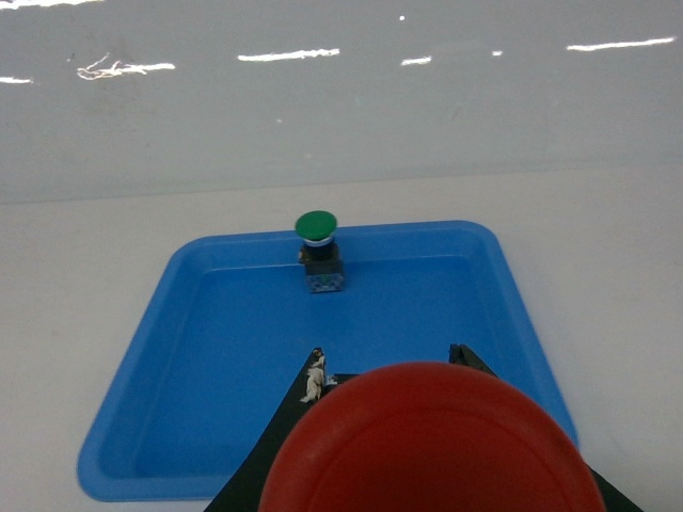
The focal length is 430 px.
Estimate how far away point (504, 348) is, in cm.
34.4
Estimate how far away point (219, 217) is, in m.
0.54
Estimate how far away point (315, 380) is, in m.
0.09
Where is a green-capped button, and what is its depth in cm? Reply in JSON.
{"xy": [320, 249], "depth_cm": 37.6}
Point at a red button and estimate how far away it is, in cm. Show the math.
Position in the image: (432, 443)
Edges: (287, 437), (568, 437)
Apparent size = 568 - 287 = 281 px
Physical size ≈ 4.4 cm
Depth = focal length × physical size / apparent size = 430 × 4.4 / 281 = 6.7 cm
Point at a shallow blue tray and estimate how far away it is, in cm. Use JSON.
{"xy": [161, 373], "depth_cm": 35.7}
